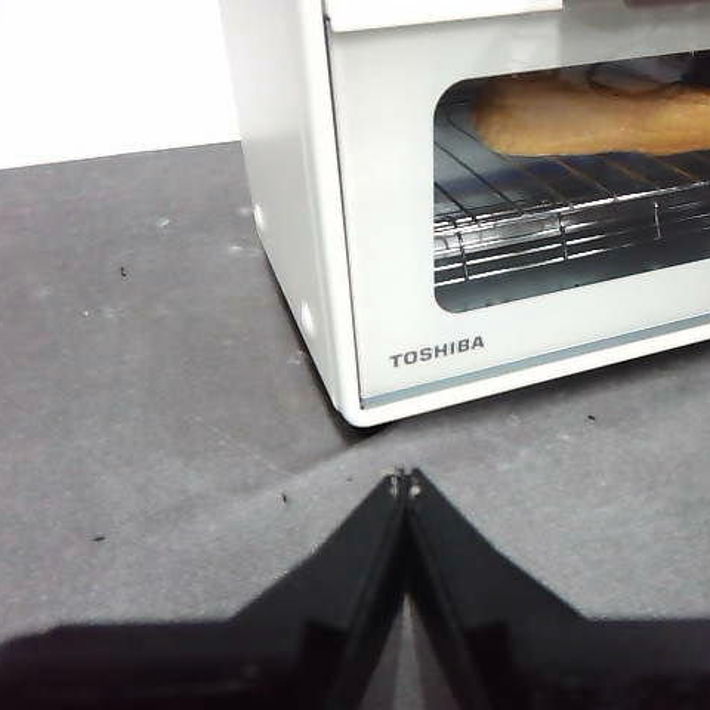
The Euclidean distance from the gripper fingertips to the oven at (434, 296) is 14.3 cm.
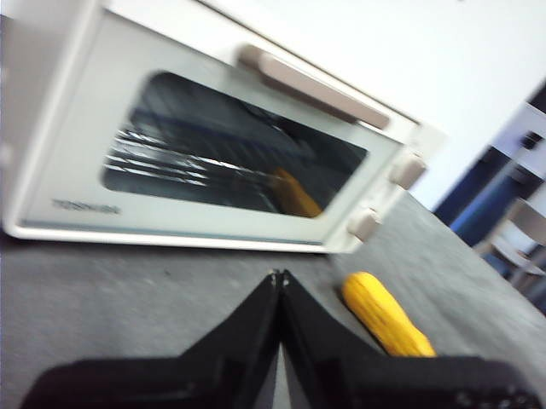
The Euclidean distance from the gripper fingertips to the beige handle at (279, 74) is 13.8 cm.
